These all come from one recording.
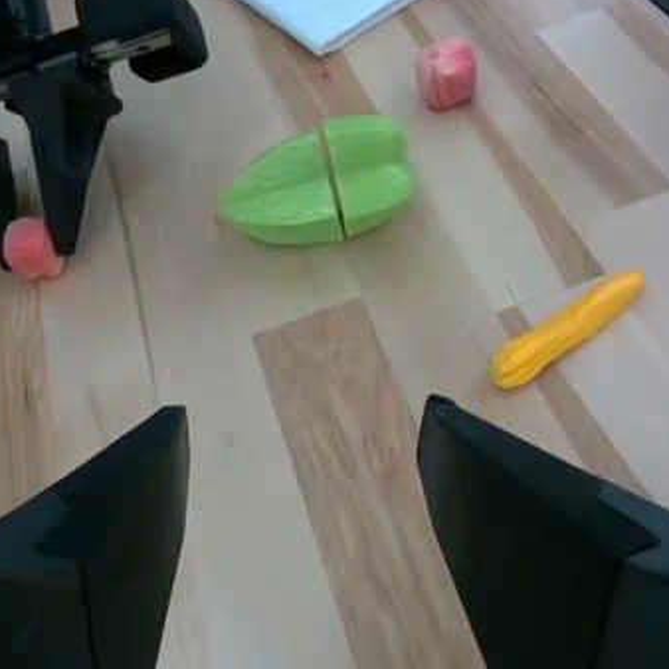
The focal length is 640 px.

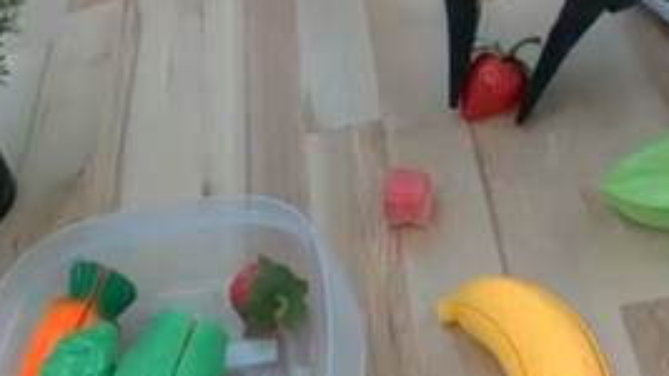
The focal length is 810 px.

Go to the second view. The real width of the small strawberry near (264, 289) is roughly 3.4 cm.
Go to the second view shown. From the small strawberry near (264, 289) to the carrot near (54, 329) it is 9.7 cm.
